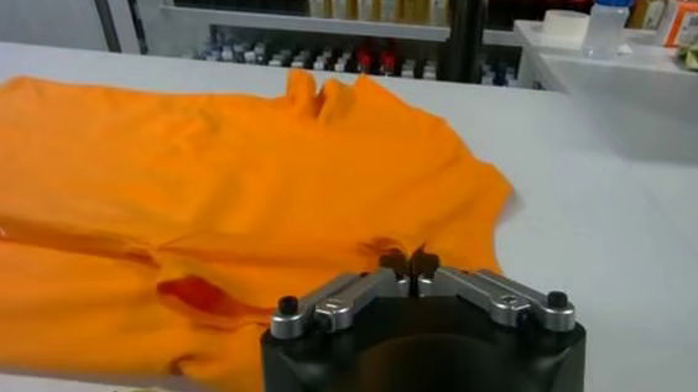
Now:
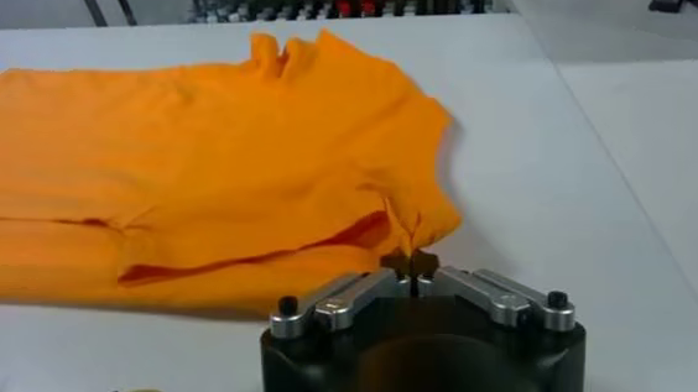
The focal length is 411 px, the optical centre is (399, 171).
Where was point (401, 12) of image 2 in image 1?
[421, 71]
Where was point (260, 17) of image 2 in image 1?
[276, 59]
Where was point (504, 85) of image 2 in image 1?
[569, 180]
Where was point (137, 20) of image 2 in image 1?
[150, 46]
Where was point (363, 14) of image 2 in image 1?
[382, 68]
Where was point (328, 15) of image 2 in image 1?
[346, 65]
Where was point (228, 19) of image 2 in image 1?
[243, 56]
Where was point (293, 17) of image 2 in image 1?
[311, 63]
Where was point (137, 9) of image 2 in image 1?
[152, 35]
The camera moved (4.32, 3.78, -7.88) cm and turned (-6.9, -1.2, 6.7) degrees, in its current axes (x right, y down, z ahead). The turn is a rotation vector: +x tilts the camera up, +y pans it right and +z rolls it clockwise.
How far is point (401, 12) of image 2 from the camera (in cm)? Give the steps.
In image 1: (421, 71)
Lens distortion: small
Corrected for the turn = (421, 71) rotated by (6.9, 1.2, -6.7) degrees = (415, 14)
Disparity in x = 415 − 401 = 14 px
Pixels from centre = 415 − 399 = 16 px
Depth = (focal length × move right − pixels from centre × move ahead) / disparity = (411 × 4.32 − 16 × (-7.88)) / 14 = (1775.52 − (-126.08)) / 14 = 1901.6 / 14 = 135.8 cm
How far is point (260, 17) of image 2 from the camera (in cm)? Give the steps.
In image 1: (276, 59)
Lens distortion: small
Corrected for the turn = (276, 59) rotated by (6.9, 1.2, -6.7) degrees = (265, 20)
Disparity in x = 265 − 260 = 5 px, too small to triangulate
Depth by eye ≈ 137.9 cm
